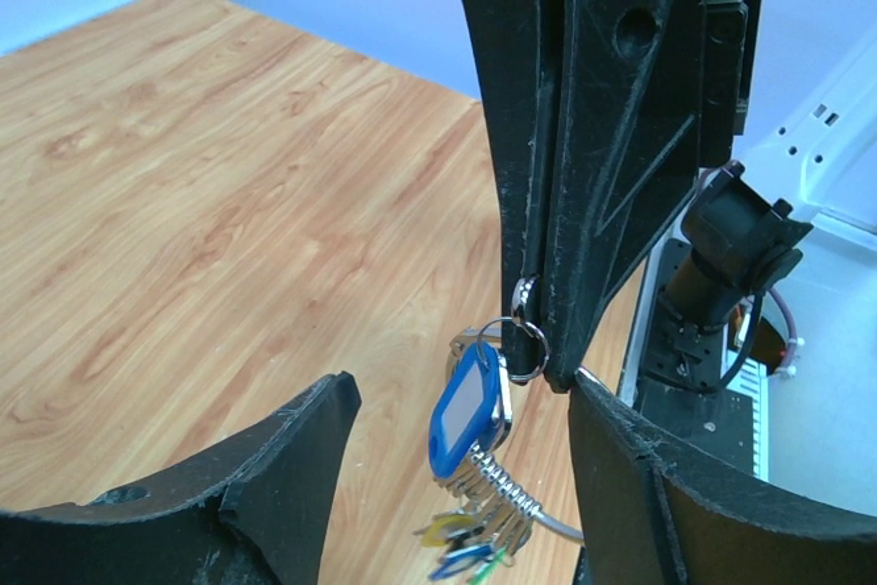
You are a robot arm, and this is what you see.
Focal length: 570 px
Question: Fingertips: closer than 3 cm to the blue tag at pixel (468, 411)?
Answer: Yes

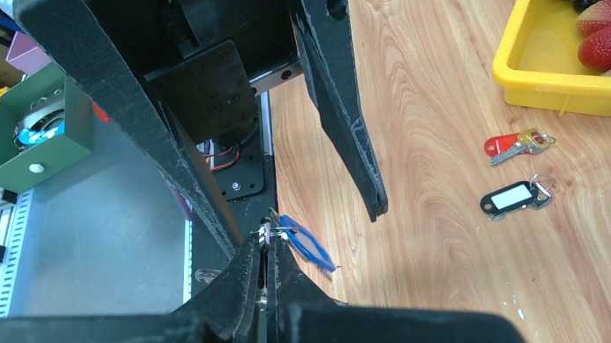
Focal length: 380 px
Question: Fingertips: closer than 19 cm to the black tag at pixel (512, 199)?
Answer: No

